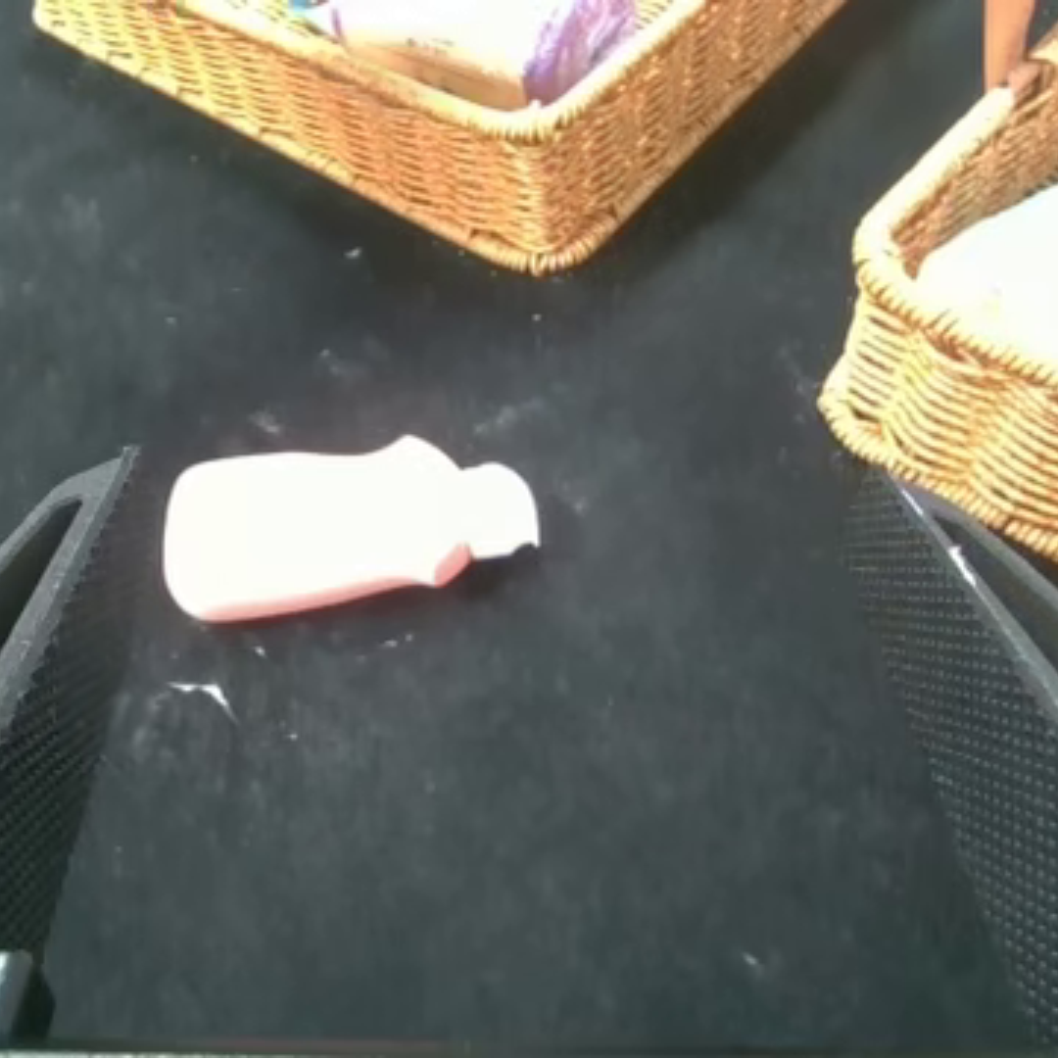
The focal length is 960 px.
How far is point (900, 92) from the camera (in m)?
0.37
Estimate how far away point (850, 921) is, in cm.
23.4
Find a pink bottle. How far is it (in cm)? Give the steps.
Pixel: (307, 530)
Opposite edges: (340, 456), (358, 599)
Span in the image = √((358 − 340)² + (599 − 456)²) = 144 px
Real span ≈ 4.8 cm
Distance = focal length × real span ÷ span in the image = 960 × 4.8 ÷ 144 = 32.0 cm
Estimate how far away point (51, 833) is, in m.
0.09
